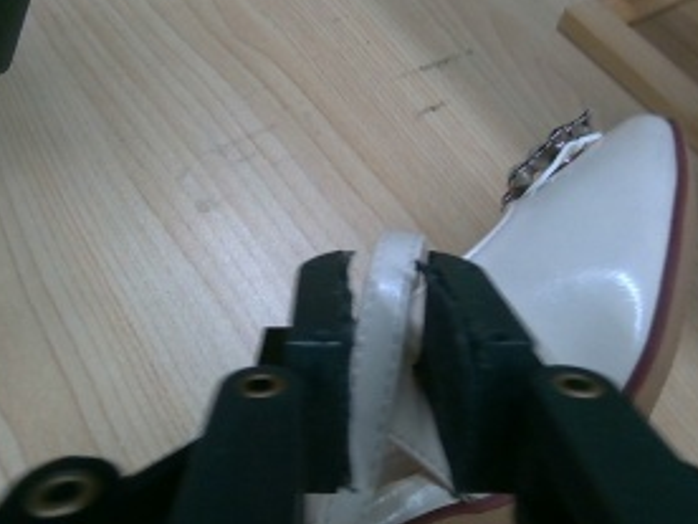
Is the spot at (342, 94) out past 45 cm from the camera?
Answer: no
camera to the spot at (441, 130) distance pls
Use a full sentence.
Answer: The z-distance from the camera to the spot at (441, 130) is 21.9 cm.
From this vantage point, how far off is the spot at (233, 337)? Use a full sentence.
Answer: The z-distance from the camera to the spot at (233, 337) is 16.8 cm.
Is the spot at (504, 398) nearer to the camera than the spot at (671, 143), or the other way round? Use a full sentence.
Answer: In the comparison between the spot at (671, 143) and the spot at (504, 398), the closer to the camera is the spot at (504, 398).
